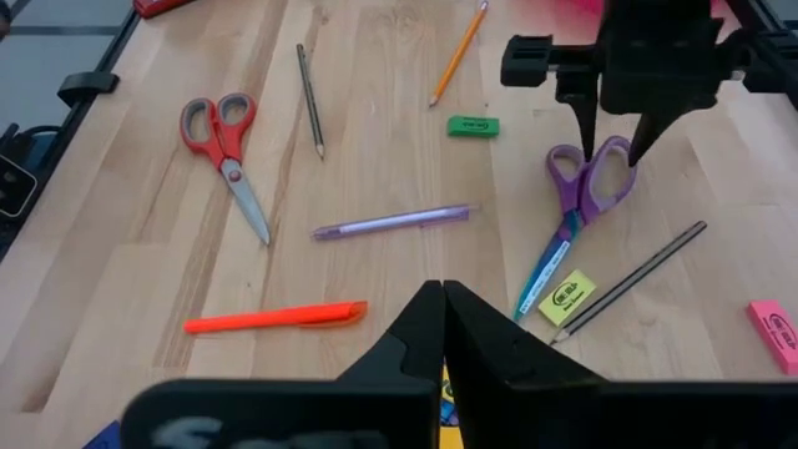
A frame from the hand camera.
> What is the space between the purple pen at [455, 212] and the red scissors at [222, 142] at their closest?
~37 millimetres
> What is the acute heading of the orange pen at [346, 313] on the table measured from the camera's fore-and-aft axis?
~89°
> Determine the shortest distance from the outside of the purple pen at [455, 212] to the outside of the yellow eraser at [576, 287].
~88 millimetres
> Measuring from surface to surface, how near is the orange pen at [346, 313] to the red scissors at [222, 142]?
~63 millimetres
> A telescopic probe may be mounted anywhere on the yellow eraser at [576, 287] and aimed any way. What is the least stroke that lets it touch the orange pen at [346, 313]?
~126 millimetres
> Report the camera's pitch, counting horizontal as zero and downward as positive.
~60°
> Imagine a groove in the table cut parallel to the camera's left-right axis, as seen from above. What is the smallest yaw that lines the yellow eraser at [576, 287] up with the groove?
~39°
